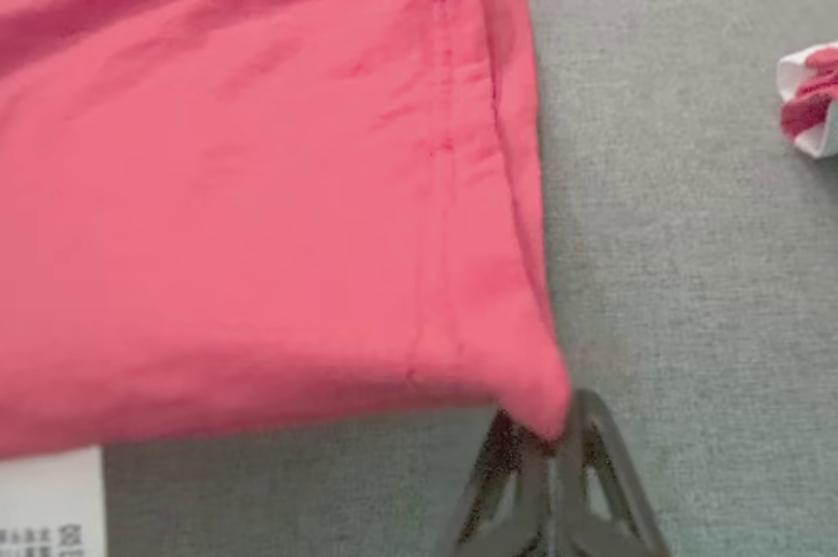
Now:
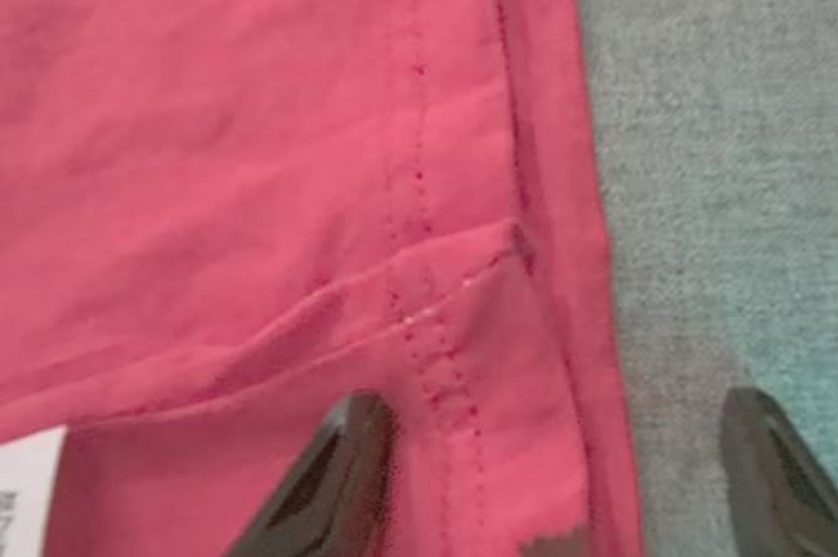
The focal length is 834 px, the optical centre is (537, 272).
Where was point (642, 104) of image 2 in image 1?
[634, 273]
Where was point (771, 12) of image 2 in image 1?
[707, 224]
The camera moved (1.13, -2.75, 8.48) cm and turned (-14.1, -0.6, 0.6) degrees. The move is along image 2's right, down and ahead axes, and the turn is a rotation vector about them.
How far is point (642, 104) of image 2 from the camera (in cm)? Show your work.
In image 1: (634, 273)
Lens distortion: small
Without the rotation = (634, 273) rotated by (14.1, 0.6, -0.6) degrees = (645, 62)
Parallax in y = 62 - 104 = -42 px
Pixels from centre = 62 - 272 = -210 px
Depth = (focal length * move down - pixels from centre * move ahead) / parallax = (834 * (-2.75) - (-210) * 8.48) / (-42) = (-2293.5 - (-1780.8)) / (-42) = -512.7 / (-42) = 12.2 cm
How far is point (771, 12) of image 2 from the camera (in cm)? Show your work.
In image 1: (707, 224)
Lens distortion: small
Without the rotation = (707, 224) rotated by (14.1, 0.6, -0.6) degrees = (723, 8)
Parallax in x = 723 - 771 = -48 px
Pixels from centre = 723 - 537 = 186 px
Depth = (focal length * move right - pixels from centre * move ahead) / parallax = (834 * 1.13 - 186 * 8.48) / (-48) = (942.42 - 1577.28) / (-48) = -634.86 / (-48) = 13.2 cm
